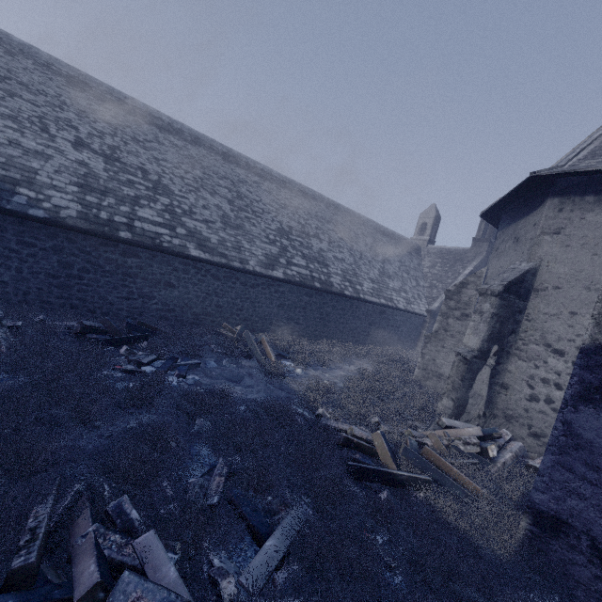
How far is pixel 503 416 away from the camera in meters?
8.08

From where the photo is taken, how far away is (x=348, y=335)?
16156 mm

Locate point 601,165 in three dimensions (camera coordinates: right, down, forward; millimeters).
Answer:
(7071, -3198, 7082)

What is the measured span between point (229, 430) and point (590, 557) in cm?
484

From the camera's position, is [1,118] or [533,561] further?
[1,118]

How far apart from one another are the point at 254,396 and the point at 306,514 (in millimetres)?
3692

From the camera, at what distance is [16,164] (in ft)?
27.5

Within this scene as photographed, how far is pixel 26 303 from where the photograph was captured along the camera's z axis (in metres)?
8.27

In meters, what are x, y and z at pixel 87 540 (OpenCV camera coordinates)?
(-1.82, 2.03, 2.56)

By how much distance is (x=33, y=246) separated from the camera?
8.10m

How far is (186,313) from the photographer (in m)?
10.9

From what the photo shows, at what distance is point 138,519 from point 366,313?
1469 cm

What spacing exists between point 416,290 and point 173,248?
16.8 m

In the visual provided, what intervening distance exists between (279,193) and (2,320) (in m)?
14.1

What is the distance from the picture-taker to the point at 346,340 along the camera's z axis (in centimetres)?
1614

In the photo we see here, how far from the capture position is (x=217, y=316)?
38.0 ft

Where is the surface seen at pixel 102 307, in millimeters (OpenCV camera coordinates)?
(-6155, 189, 9312)

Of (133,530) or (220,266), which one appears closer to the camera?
(133,530)

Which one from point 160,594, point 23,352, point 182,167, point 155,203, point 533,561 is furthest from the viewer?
point 182,167

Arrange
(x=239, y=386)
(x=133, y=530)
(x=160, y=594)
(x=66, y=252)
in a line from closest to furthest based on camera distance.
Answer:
(x=160, y=594), (x=133, y=530), (x=239, y=386), (x=66, y=252)

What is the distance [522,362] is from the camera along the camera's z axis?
26.1ft

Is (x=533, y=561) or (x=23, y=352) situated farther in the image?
(x=23, y=352)

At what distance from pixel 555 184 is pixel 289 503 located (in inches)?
389
